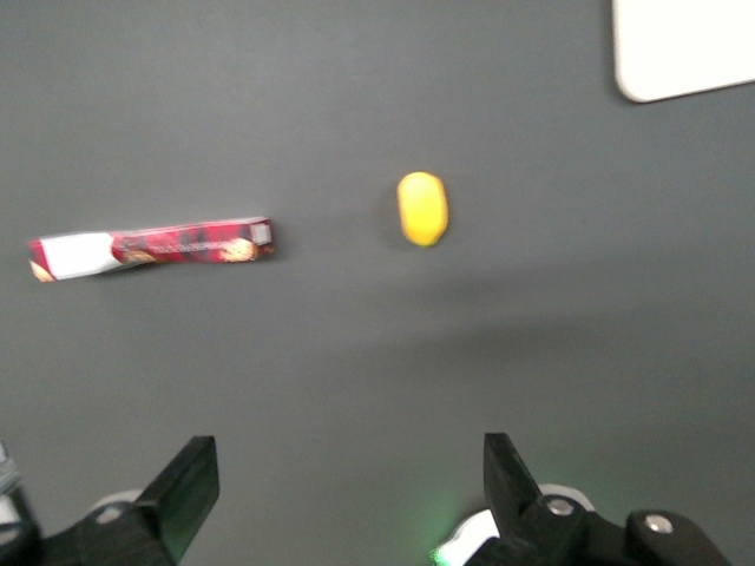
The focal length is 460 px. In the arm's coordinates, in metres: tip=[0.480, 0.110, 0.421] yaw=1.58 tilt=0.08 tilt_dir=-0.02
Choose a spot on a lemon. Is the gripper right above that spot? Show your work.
Lemon: at (422, 210)
Spot straight below the gripper: (369, 252)
Gap right in the picture ≈ 0.061 m
Gap up in the picture ≈ 0.051 m
Picture right, in the arm's axes = (cos(yaw), sin(yaw)) = (cos(1.58), sin(1.58)) = (-0.009, 1.000)
Picture up, in the arm's axes = (-sin(yaw), cos(yaw)) = (-1.000, -0.009)
Move = gap right · picture right + gap up · picture up = 0.061 · (-0.009, 1.000) + 0.051 · (-1.000, -0.009) = (-0.052, 0.061) m
Target = tip + move = (0.480, 0.110) + (-0.052, 0.061) = (0.428, 0.171) m
Length of the move = √((-0.052)² + 0.061²) = 0.080 m
Lined up (within 0.02 m)? 0.080 ≥ 0.02, so no
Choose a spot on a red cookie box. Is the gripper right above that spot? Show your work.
Red cookie box: at (151, 245)
Spot straight below the gripper: (369, 252)
Gap right in the picture ≈ -0.249 m
Gap up in the picture ≈ 0.016 m
Picture right, in the arm's axes = (cos(yaw), sin(yaw)) = (cos(1.58), sin(1.58)) = (-0.009, 1.000)
Picture up, in the arm's axes = (-sin(yaw), cos(yaw)) = (-1.000, -0.009)
Move = gap right · picture right + gap up · picture up = -0.249 · (-0.009, 1.000) + 0.016 · (-1.000, -0.009) = (-0.014, -0.249) m
Target = tip + move = (0.480, 0.110) + (-0.014, -0.249) = (0.466, -0.139) m
Length of the move = √((-0.014)² + (-0.249)²) = 0.249 m
Lined up (within 0.02 m)? 0.249 ≥ 0.02, so no
